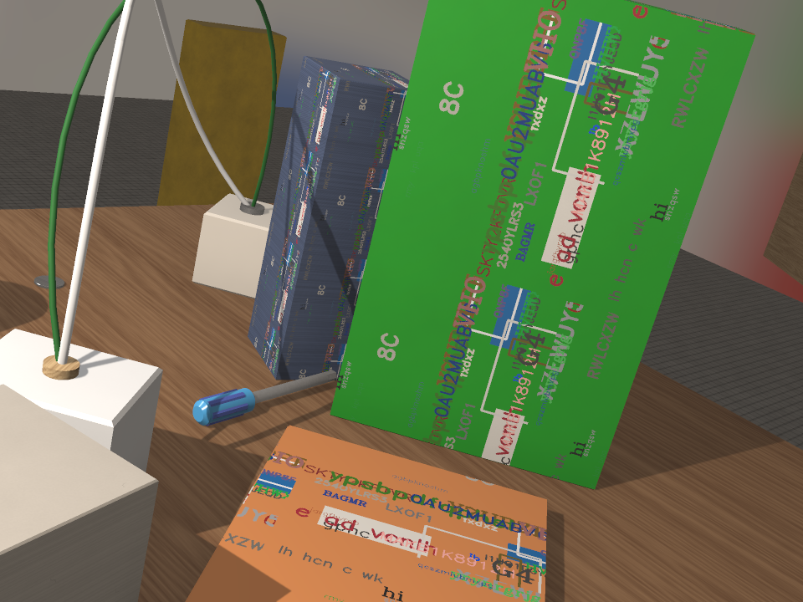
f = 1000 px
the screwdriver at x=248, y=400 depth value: 648 mm
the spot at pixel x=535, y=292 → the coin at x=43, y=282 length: 386 mm
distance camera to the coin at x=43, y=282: 771 mm
